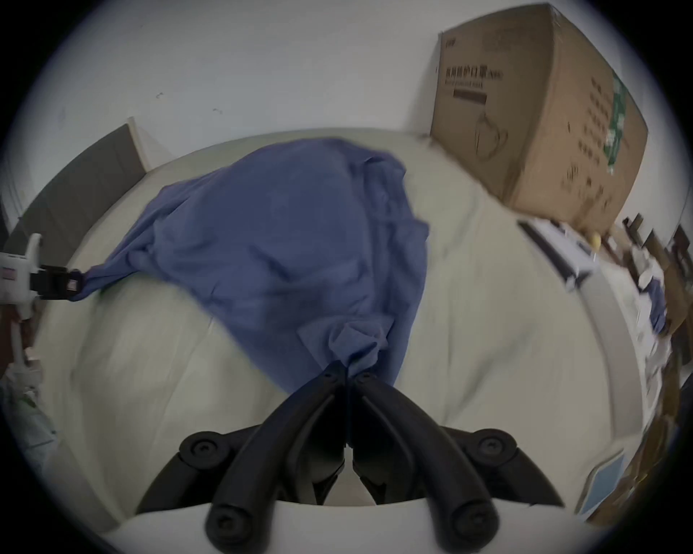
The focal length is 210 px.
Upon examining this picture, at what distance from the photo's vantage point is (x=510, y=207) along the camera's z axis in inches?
12.29

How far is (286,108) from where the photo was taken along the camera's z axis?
62.6cm

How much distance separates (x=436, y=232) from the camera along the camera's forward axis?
237 millimetres

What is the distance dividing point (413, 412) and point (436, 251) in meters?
0.191

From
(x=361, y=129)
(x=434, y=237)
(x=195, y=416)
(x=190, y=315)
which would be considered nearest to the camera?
(x=195, y=416)

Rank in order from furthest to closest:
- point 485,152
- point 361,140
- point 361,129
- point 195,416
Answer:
point 361,129 > point 361,140 > point 485,152 > point 195,416

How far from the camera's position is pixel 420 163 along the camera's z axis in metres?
0.396

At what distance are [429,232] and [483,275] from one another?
0.271 ft

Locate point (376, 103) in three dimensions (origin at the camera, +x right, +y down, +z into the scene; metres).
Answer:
(0.119, -0.687, 0.615)

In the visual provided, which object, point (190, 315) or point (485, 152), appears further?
point (485, 152)

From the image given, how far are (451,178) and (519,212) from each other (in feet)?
0.535

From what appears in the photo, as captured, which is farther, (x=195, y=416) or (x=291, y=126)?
(x=291, y=126)

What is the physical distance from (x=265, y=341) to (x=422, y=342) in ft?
0.408

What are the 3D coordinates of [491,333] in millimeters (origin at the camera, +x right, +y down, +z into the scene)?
(136, 52, 156)

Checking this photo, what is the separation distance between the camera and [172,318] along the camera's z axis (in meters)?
0.156

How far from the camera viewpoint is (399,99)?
23.37 inches

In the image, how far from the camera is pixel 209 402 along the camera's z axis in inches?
4.61

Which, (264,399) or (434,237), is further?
(434,237)

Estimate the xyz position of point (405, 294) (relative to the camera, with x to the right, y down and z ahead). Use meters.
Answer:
(0.051, 0.014, 0.173)

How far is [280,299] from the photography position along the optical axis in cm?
16.6

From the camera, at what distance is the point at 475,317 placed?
0.166 meters

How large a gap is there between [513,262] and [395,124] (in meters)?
0.767

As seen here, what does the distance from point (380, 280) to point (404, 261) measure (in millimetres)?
33
